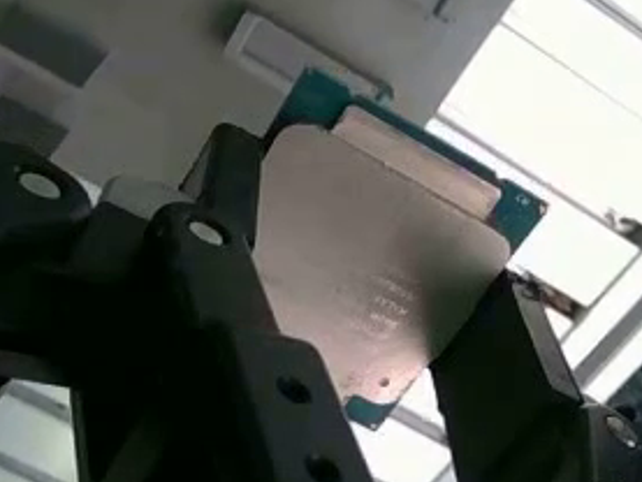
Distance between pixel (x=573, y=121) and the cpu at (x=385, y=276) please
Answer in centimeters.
21.1 cm
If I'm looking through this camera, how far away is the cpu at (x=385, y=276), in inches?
5.8 in
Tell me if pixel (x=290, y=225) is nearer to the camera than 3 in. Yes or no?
no
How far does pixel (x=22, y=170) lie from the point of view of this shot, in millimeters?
106 mm
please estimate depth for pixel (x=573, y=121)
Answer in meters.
0.335 m
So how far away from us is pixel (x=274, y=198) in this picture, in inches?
5.5 in
